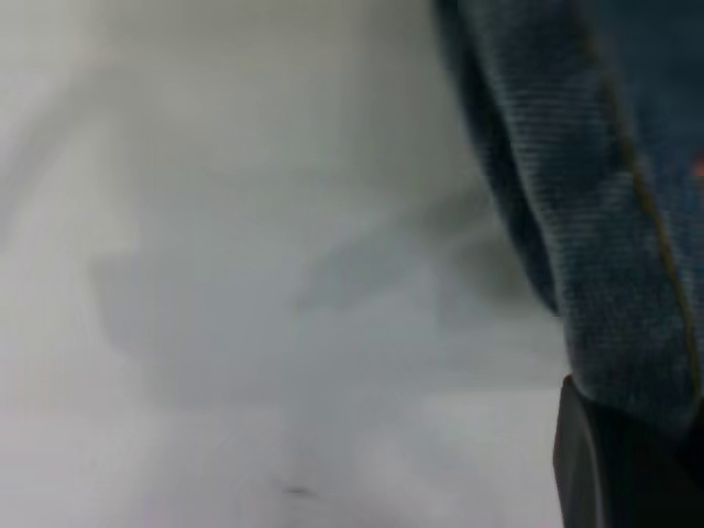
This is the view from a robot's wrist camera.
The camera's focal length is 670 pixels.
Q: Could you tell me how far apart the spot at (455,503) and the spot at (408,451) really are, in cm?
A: 2.9 cm.
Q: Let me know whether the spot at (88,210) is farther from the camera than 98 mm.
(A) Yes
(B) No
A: A
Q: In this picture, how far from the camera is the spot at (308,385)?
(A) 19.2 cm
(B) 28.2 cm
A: A
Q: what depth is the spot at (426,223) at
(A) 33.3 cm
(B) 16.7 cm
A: B
